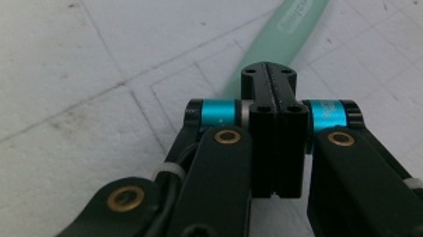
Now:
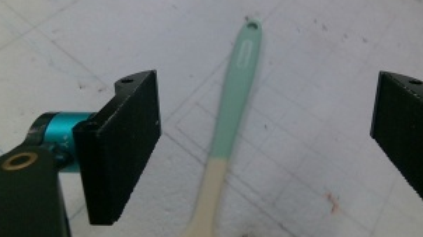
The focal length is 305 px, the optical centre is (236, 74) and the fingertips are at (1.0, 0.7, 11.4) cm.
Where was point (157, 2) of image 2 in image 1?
out of view
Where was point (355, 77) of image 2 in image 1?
out of view
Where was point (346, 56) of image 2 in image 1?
out of view
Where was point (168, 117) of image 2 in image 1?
[147, 70]
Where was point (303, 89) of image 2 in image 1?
[370, 92]
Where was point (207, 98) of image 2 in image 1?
[215, 62]
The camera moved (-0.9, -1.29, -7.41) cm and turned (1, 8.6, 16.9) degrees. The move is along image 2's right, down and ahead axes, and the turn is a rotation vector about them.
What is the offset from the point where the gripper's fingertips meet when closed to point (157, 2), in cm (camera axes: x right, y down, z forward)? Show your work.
Same point in image 1: out of view, so can't triangulate
Depth by eye ≈ 24.0 cm
Right of the camera = (x - centre x) × depth / focal length = (157 - 236) × 24.0 / 305 = -6.2 cm
Down from the camera = (y - centre y) × depth / focal length = (2 - 74) × 24.0 / 305 = -5.7 cm
From the fingertips = (right, down, depth) - fingertips = (-6.2, -5.7, 24.0) - (1.0, 0.7, 11.4) = (-7.2, -6.4, 12.6) cm
Would the fingertips close on that exact spot? no
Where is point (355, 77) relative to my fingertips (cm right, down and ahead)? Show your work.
Same point in image 1: out of view, so can't triangulate
Depth by eye ≈ 20.8 cm
Right of the camera = (x - centre x) × depth / focal length = (355 - 236) × 20.8 / 305 = 8.1 cm
Down from the camera = (y - centre y) × depth / focal length = (77 - 74) × 20.8 / 305 = 0.2 cm
From the fingertips = (right, down, depth) - fingertips = (8.1, 0.2, 20.8) - (1.0, 0.7, 11.4) = (7.1, -0.5, 9.4) cm
Would the fingertips close on that exact spot? no
